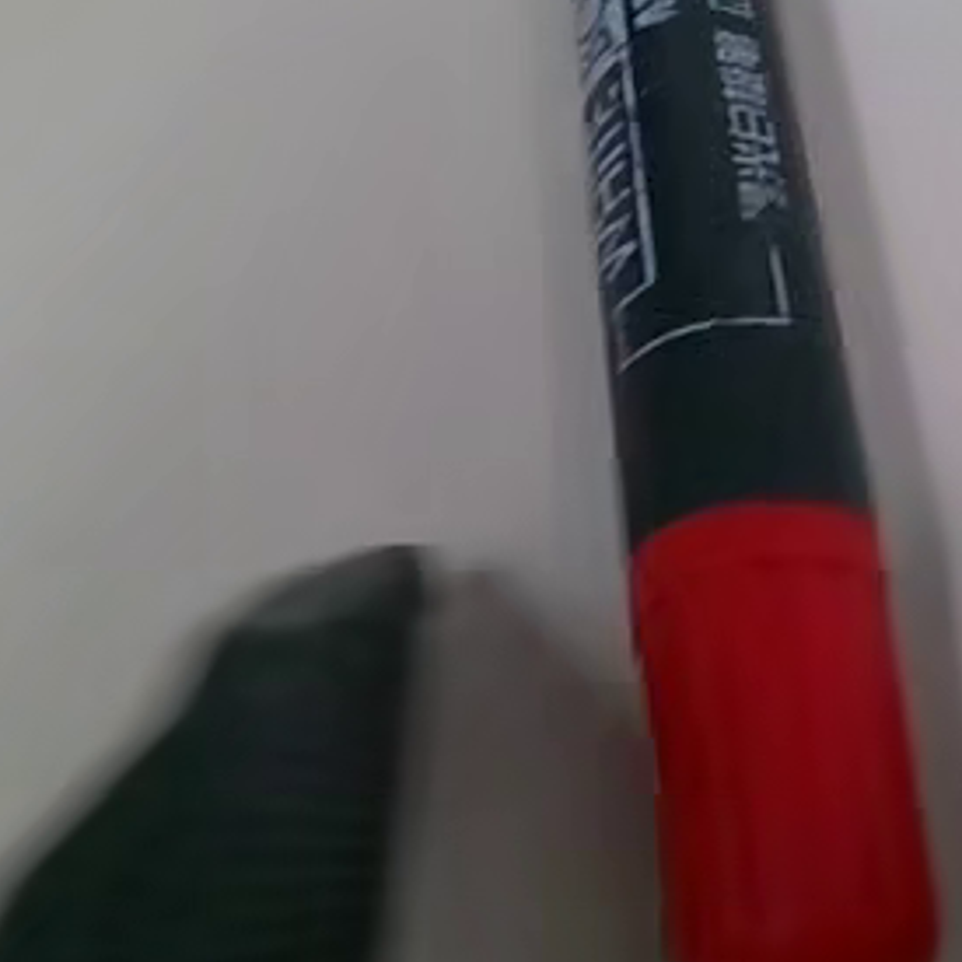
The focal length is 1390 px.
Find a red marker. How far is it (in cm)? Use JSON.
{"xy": [799, 883], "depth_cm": 7.8}
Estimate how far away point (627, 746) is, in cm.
9.8
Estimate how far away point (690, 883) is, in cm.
8.1
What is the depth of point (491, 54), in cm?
13.6
